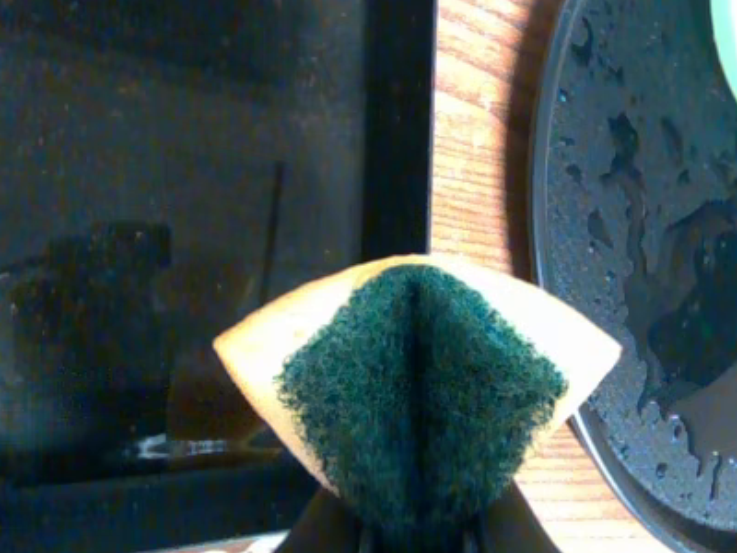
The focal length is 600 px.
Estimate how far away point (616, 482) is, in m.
0.244
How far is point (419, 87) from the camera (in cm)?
18.7
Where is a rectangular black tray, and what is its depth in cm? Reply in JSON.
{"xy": [48, 39], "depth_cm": 17.0}
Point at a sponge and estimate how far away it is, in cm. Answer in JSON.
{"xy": [413, 367], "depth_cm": 7.5}
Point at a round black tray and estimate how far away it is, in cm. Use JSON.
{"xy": [662, 183], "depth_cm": 27.5}
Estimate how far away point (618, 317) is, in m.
0.262
